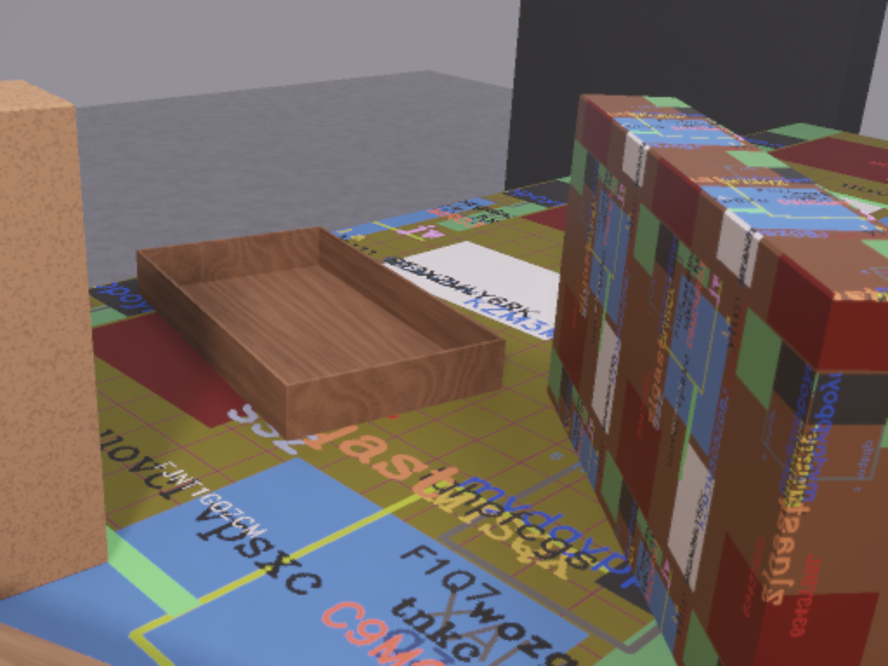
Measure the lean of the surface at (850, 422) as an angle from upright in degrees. 0
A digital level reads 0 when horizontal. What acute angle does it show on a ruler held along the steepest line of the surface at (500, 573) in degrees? 0
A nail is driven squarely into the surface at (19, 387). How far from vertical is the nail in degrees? 90
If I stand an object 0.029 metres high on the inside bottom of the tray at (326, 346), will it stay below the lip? no
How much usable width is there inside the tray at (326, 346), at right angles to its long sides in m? 0.084
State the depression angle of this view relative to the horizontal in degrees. 23
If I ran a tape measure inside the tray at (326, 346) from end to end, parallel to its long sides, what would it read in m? 0.142
